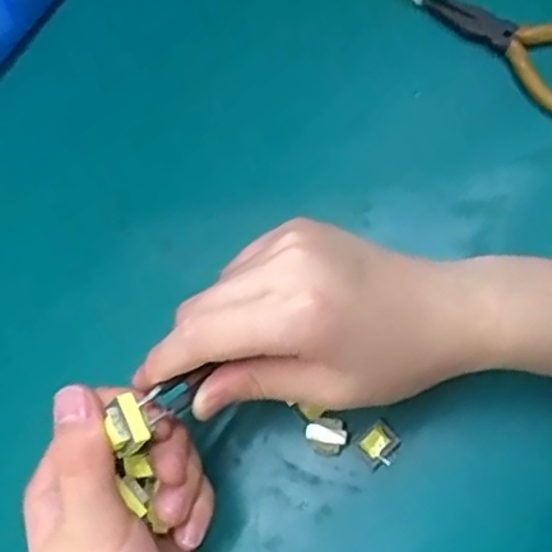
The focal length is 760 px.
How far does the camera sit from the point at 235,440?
0.383 m

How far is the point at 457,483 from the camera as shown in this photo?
36.9 centimetres

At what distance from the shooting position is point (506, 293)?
0.307m

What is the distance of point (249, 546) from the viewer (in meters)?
0.360

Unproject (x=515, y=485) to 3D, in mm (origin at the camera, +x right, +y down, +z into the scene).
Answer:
(118, 103, 366)

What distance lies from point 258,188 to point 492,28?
6.31 inches

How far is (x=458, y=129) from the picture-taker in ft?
1.393

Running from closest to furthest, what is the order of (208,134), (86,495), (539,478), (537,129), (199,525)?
1. (86,495)
2. (199,525)
3. (539,478)
4. (537,129)
5. (208,134)

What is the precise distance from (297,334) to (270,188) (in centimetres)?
19.2

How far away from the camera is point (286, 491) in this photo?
37.2cm

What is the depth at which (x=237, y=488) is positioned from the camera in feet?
1.219

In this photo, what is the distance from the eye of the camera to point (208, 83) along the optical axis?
473 millimetres

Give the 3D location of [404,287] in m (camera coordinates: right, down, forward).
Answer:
(0.051, 0.005, 0.299)

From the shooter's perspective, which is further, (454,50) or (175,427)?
(454,50)

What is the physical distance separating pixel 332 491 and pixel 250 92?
238 millimetres

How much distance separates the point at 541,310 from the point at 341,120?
179mm

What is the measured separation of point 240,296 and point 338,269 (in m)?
0.039

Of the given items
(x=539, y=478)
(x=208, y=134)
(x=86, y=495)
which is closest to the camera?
(x=86, y=495)

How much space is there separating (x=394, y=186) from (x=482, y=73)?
81 millimetres

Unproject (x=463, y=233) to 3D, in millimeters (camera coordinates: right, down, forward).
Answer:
(102, -23, 413)

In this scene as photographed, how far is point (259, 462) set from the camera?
1.242 feet

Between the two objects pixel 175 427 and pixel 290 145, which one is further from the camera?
pixel 290 145

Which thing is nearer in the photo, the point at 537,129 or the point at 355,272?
the point at 355,272
